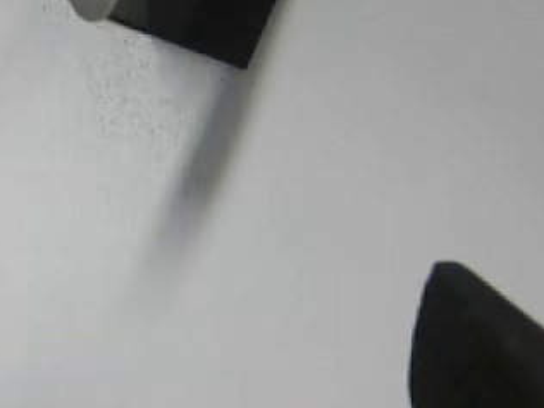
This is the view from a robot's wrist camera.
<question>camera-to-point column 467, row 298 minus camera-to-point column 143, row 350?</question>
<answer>roughly -225 millimeters</answer>
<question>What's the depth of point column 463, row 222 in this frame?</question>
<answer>roughly 364 millimeters</answer>
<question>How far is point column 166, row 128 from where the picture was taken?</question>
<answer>roughly 363 millimeters</answer>
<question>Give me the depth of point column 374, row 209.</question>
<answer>roughly 362 millimeters</answer>
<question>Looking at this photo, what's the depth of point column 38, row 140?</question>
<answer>roughly 355 millimeters</answer>
